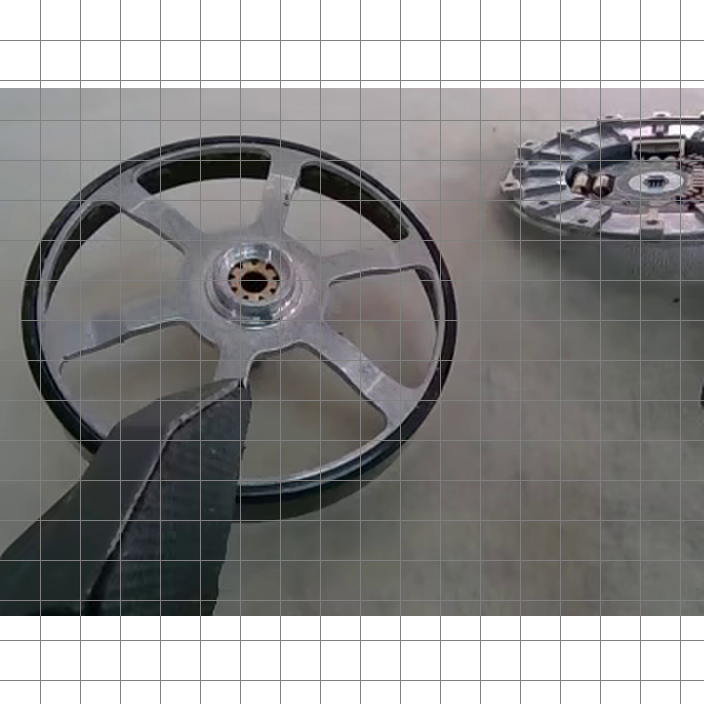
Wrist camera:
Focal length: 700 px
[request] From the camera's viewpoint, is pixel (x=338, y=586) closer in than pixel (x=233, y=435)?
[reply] nope
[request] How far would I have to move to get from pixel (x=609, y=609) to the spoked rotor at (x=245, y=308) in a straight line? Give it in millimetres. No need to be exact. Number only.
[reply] 89
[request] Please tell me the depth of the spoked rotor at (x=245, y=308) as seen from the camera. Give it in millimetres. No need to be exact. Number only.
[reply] 139
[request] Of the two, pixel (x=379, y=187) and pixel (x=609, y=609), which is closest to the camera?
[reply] pixel (x=609, y=609)
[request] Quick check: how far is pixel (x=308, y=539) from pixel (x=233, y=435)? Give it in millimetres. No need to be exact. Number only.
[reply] 45
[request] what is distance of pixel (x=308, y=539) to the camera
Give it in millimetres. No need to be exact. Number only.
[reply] 134
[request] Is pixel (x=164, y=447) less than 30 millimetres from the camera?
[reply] nope
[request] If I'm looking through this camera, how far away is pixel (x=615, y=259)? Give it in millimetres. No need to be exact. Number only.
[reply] 197
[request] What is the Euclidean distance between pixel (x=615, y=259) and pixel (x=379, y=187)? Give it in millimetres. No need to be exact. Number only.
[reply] 79
